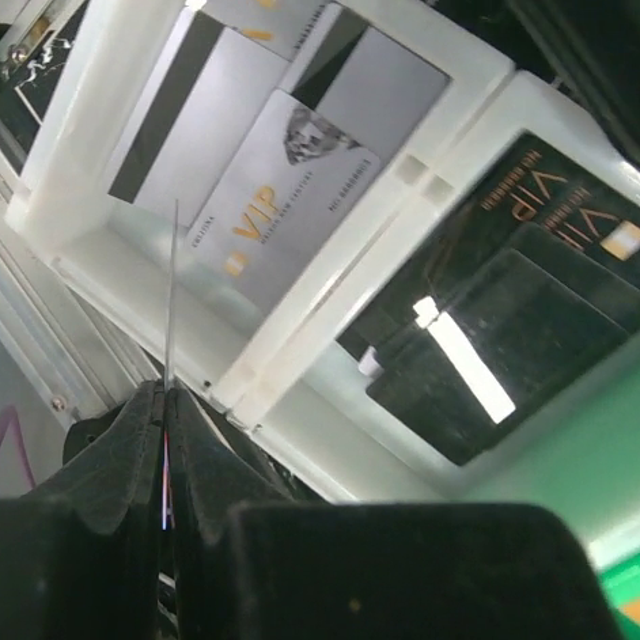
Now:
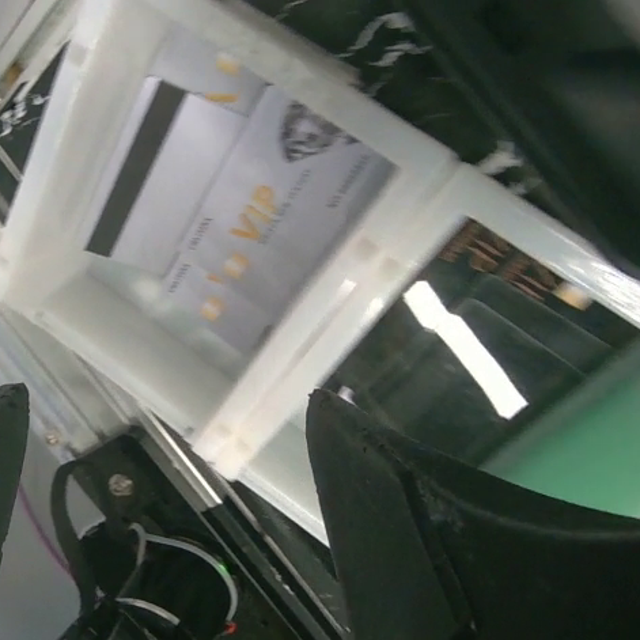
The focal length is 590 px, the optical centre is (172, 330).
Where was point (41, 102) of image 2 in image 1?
[68, 46]
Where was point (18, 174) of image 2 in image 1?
[39, 119]
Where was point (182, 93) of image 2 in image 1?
[219, 26]
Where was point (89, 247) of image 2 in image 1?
[112, 192]
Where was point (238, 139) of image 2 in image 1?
[273, 80]
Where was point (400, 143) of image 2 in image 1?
[454, 51]
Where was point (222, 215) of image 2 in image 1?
[251, 162]
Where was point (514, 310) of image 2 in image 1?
[554, 262]
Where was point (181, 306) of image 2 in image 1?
[203, 261]
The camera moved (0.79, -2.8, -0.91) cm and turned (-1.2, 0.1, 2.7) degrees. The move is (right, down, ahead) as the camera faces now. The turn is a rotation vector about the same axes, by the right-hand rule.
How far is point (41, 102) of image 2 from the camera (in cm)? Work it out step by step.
Same point in image 1: (68, 46)
Lens distortion: small
Without the rotation = (68, 46) rotated by (1.2, -0.1, -2.7) degrees = (52, 36)
Shift in y = 36 − 102 = -66 px
Pixels from centre = 36 − 330 = -294 px
Depth = (focal length × move down − pixels from centre × move ahead) / shift = (590 × (-2.8) − (-294) × (-0.91)) / (-66) = (-1652 − 267.54) / (-66) = -1919.54 / (-66) = 29.1 cm
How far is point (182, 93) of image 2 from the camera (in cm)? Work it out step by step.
Same point in image 1: (219, 26)
Lens distortion: small
Without the rotation = (219, 26) rotated by (1.2, -0.1, -2.7) degrees = (204, 8)
Shift in y = 8 − 93 = -85 px
Pixels from centre = 8 − 330 = -322 px
Depth = (focal length × move down − pixels from centre × move ahead) / shift = (590 × (-2.8) − (-322) × (-0.91)) / (-85) = (-1652 − 293.02) / (-85) = -1945.02 / (-85) = 22.9 cm
